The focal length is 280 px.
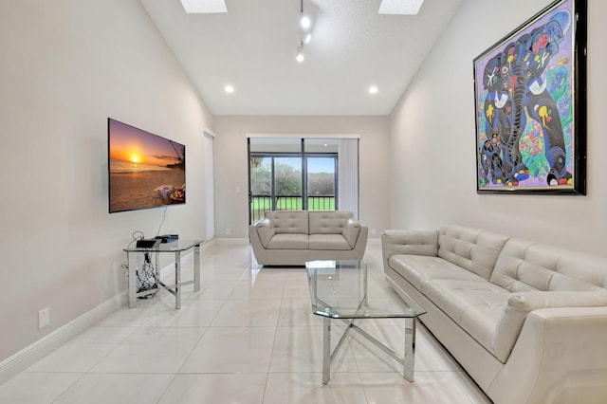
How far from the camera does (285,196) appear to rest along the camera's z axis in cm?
636

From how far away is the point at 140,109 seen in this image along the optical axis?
10.5 feet

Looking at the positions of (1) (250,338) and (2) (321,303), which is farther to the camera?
(1) (250,338)

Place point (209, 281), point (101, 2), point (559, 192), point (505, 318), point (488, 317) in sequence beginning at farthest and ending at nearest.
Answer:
point (209, 281), point (101, 2), point (559, 192), point (488, 317), point (505, 318)

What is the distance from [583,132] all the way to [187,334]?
321 cm

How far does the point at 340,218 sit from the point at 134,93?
3.32m

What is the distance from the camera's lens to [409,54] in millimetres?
4117

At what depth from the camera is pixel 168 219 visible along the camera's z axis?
3.83 m

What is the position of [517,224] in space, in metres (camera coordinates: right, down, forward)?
(1.90, 0.20, 2.47)

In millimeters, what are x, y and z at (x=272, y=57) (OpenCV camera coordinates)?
(-465, -2184, 4199)

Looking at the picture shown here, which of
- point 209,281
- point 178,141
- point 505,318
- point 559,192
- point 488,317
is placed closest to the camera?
point 505,318

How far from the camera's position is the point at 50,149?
6.68 ft

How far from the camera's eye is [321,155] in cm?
623

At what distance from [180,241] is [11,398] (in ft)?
5.91

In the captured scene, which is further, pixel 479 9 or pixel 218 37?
pixel 218 37

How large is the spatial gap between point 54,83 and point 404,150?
4795mm

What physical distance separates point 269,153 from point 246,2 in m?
3.23

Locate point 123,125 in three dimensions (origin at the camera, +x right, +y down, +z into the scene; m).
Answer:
(-1.69, -0.72, 2.62)

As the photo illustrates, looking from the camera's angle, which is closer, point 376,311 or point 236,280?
point 376,311

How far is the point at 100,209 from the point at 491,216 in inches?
148

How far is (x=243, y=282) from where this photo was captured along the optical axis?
3549 mm

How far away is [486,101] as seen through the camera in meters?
2.78

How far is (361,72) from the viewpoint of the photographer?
455cm
